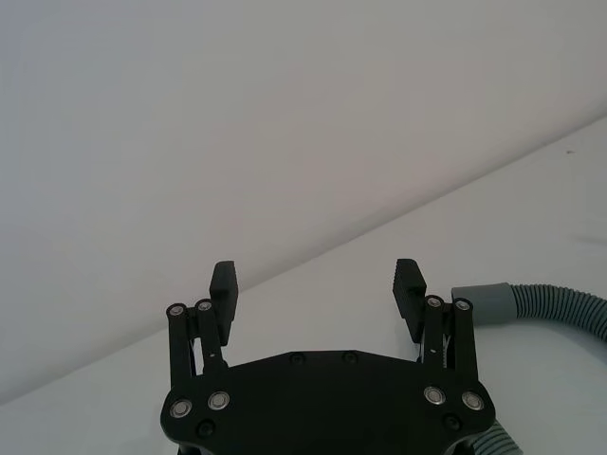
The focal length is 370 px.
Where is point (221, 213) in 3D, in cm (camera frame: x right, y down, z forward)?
(-7.3, -1.4, 33.7)

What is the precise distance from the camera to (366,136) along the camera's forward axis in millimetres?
393

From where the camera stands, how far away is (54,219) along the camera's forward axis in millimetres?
266

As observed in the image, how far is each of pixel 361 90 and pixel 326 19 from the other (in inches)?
2.96

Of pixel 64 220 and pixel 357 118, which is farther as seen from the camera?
pixel 357 118

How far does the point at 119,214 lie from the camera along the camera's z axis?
288mm

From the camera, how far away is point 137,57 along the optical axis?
0.831ft

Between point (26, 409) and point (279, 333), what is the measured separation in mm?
189

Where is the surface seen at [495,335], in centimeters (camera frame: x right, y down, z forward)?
(14.0, 7.7, 26.9)

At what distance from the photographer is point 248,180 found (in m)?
0.34

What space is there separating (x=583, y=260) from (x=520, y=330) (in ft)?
0.39

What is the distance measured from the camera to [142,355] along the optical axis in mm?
295

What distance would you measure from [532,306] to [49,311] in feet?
1.21

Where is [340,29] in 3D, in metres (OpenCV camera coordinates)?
(0.034, -0.177, 0.329)

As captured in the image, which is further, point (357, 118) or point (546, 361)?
point (357, 118)

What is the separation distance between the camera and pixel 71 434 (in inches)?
9.45

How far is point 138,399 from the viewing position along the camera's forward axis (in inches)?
10.15

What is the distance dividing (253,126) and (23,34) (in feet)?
0.53

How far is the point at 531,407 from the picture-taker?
221 mm

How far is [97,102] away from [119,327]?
0.623ft
